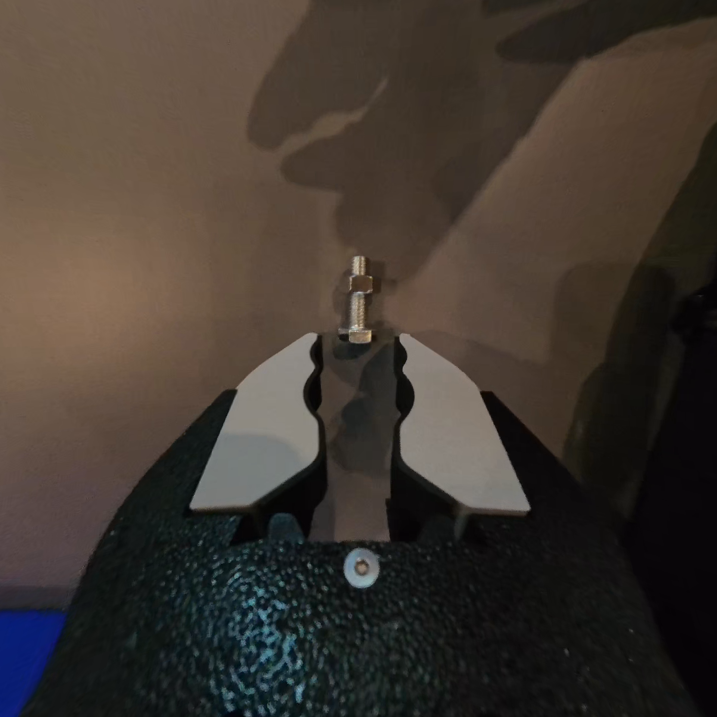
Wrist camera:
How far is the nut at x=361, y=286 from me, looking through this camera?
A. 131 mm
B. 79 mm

A. 131 mm

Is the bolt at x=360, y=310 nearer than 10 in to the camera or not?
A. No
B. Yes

B. Yes

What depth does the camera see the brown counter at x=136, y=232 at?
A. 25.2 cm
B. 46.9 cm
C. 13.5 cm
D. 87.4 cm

C. 13.5 cm

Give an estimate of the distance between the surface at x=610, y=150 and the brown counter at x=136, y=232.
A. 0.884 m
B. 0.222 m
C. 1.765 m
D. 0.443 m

B. 0.222 m

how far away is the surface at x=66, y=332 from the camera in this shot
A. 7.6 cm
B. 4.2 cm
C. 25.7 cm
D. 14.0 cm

D. 14.0 cm

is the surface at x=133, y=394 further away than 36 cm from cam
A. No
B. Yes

A. No

